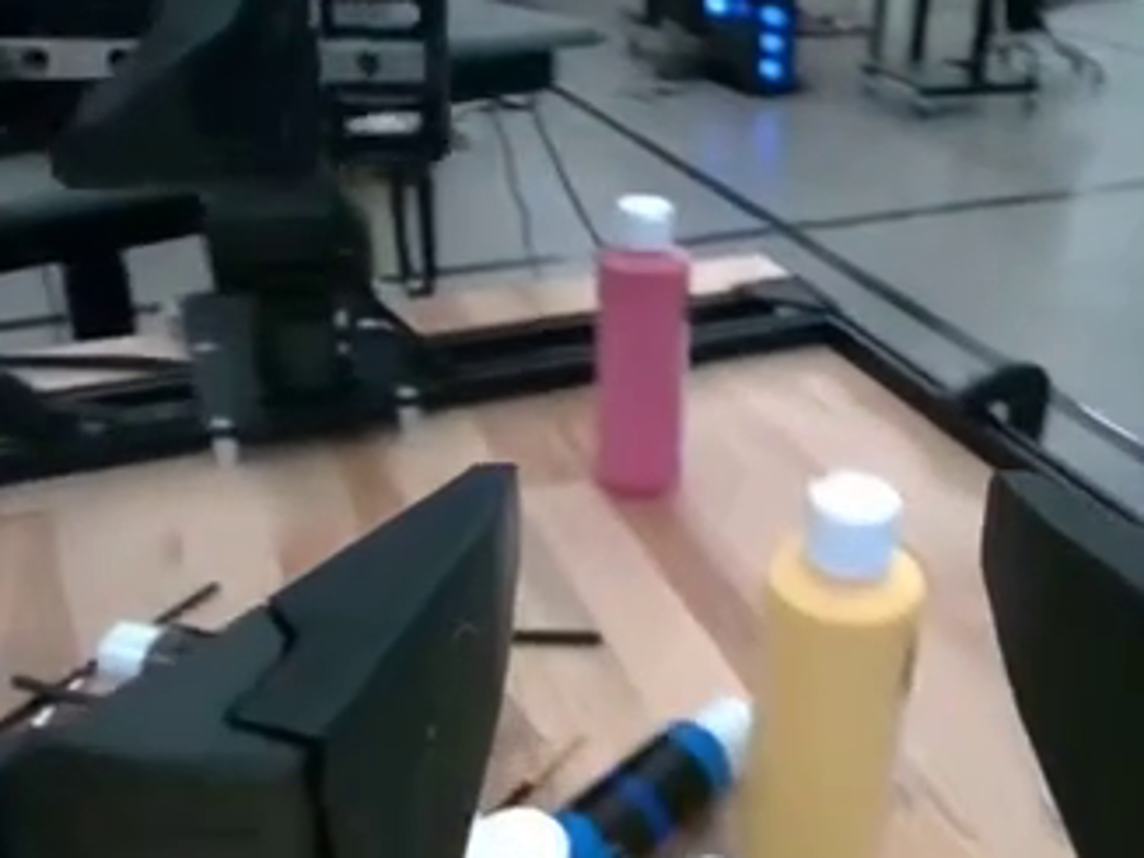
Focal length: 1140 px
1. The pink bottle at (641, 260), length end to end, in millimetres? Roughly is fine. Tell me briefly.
close to 166 mm
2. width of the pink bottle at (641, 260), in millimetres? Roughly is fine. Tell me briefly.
Somewhere near 48 mm.
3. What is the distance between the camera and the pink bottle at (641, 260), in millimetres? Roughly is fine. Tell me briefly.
585 mm.
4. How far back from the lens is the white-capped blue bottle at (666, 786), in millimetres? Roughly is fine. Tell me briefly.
Estimated at 409 mm.
